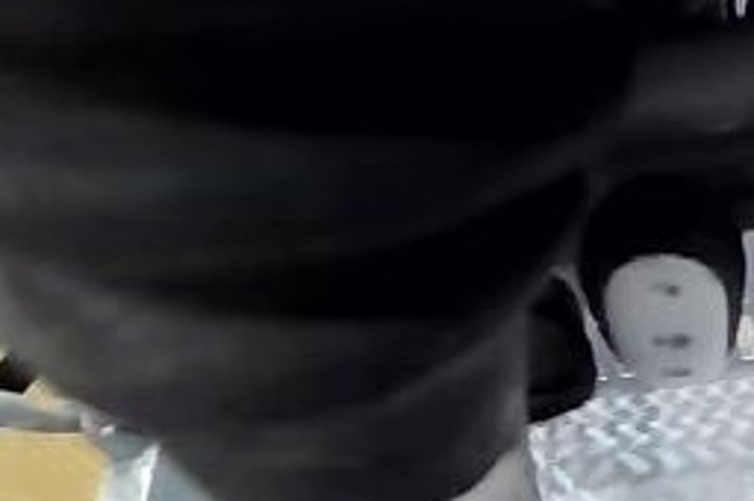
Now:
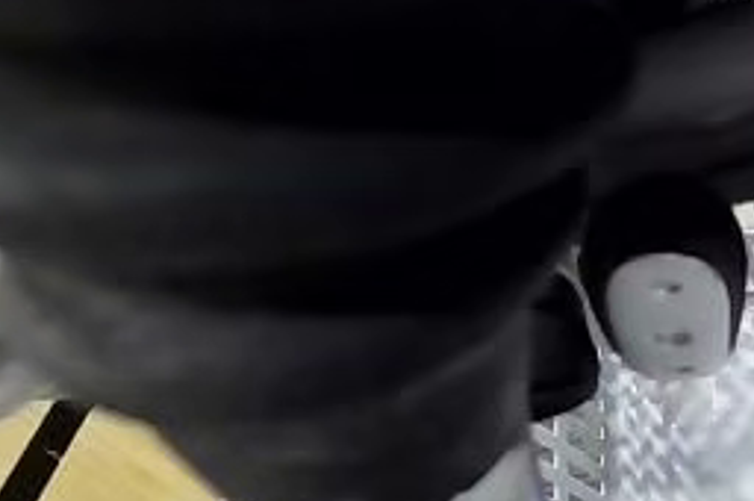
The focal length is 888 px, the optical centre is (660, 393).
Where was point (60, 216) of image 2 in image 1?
on the gripper
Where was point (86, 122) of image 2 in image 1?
on the gripper
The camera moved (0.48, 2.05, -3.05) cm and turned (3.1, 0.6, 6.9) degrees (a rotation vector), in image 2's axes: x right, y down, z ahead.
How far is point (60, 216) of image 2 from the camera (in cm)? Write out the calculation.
Match in image 1: it moves with the camera, so can't triangulate
Estimated depth: about 5.1 cm
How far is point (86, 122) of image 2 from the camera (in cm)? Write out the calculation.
Match in image 1: it moves with the camera, so can't triangulate
Estimated depth: about 4.7 cm
